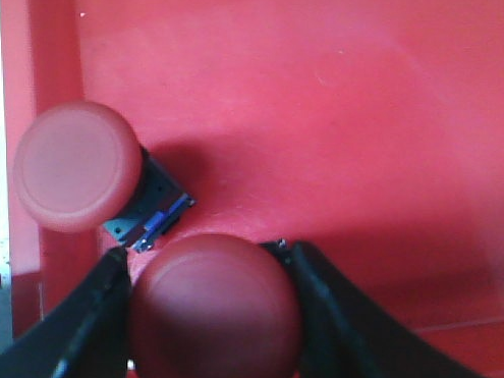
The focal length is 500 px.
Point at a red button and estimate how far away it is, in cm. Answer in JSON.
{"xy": [78, 163], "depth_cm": 14.0}
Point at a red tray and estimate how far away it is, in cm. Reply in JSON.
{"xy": [327, 72], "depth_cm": 21.7}
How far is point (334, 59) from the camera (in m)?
0.218
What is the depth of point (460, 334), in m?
0.179
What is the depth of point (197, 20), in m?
0.234
